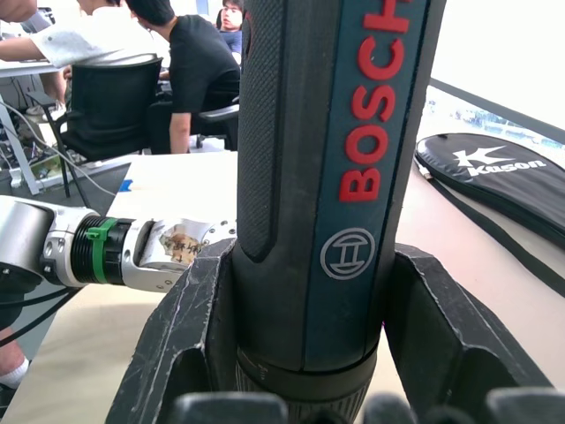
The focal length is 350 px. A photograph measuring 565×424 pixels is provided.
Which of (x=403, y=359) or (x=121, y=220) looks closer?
(x=403, y=359)

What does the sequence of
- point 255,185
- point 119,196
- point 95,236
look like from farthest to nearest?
point 119,196, point 95,236, point 255,185

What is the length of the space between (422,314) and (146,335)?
52 millimetres

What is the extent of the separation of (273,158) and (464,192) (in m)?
0.57

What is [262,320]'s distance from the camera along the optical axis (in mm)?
75

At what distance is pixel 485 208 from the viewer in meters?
0.52

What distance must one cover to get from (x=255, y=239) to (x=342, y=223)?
1.8 centimetres

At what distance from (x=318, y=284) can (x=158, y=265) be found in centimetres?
23.3

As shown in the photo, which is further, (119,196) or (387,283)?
(119,196)

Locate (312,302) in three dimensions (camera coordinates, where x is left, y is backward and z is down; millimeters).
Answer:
(-5, -70, 19)

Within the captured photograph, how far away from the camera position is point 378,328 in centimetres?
8.3

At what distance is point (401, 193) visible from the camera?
67 mm

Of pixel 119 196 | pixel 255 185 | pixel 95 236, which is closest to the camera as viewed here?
pixel 255 185

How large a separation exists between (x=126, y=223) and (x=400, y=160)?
0.28 metres

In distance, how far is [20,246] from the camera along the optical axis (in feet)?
0.86

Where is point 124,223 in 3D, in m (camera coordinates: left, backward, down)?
(0.136, -0.290, 0.011)

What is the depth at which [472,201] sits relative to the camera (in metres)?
0.54

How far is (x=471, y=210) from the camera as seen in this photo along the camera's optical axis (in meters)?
0.52

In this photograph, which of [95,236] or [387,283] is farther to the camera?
[95,236]

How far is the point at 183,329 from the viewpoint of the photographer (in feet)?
0.19

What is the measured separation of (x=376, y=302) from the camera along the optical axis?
0.253ft

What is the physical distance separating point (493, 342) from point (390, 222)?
2.6 cm

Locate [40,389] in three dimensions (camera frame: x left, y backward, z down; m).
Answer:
(0.205, -0.284, 0.150)
